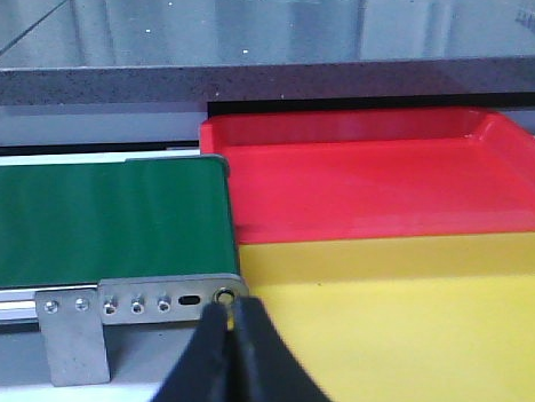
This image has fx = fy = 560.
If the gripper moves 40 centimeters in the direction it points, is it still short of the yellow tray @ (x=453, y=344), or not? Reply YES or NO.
NO
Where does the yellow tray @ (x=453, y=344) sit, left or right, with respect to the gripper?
right
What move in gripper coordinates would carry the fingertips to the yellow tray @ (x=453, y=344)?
right by 13.5 centimeters, then down by 14.0 centimeters, then forward by 19.8 centimeters
